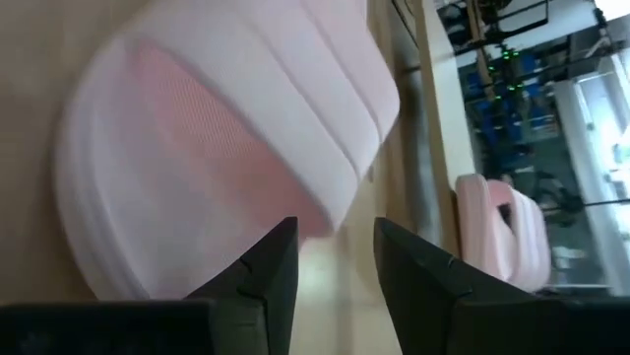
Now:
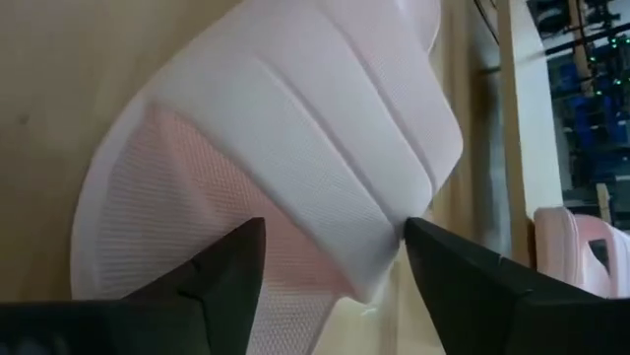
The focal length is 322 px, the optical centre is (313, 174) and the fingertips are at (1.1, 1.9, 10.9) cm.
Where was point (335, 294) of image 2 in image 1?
[303, 239]
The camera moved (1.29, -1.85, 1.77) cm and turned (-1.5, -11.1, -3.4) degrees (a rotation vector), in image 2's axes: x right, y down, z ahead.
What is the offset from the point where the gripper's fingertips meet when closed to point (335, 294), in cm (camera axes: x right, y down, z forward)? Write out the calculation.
Match in image 1: (303, 239)
Lens distortion: small
With the camera's turn undone = (303, 239) rotated by (1.5, 11.1, 3.4) degrees = (362, 232)
Shift in y = 232 - 294 = -62 px
Pixels from centre = 232 - 174 = 58 px
Depth = (focal length × move down - pixels from centre × move ahead) / shift = (322 × (-1.85) - 58 × 1.77) / (-62) = (-595.7 - 102.66) / (-62) = -698.36 / (-62) = 11.3 cm
Right of the camera = (x - centre x) × depth / focal length = (335 - 313) × 11.3 / 322 = 0.8 cm
Down from the camera = (y - centre y) × depth / focal length = (294 - 174) × 11.3 / 322 = 4.2 cm
From the fingertips = (right, down, depth) - fingertips = (0.8, 4.2, 11.3) - (1.1, 1.9, 10.9) = (-0.3, 2.3, 0.4) cm
Would closing now pinch that exact spot? no
